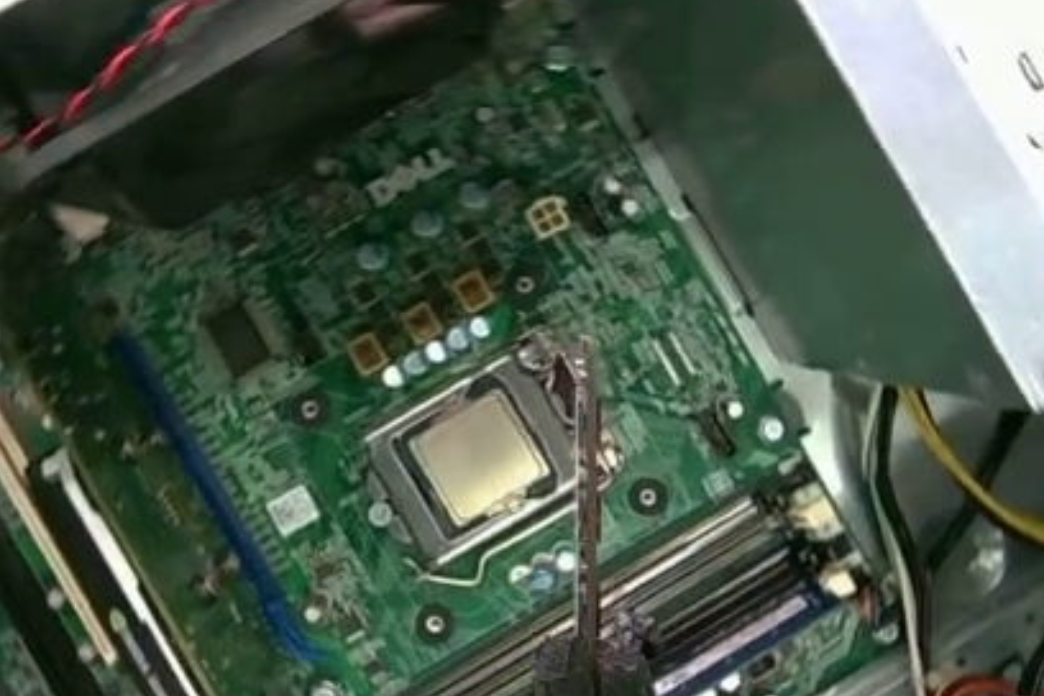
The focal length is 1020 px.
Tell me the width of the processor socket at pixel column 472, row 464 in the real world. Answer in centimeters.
Something like 5cm.
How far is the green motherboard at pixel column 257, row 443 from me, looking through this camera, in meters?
0.31m.
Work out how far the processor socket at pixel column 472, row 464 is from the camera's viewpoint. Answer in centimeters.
It's 30cm away.
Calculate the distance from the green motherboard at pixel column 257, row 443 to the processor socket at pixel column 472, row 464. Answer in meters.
About 0.07m.
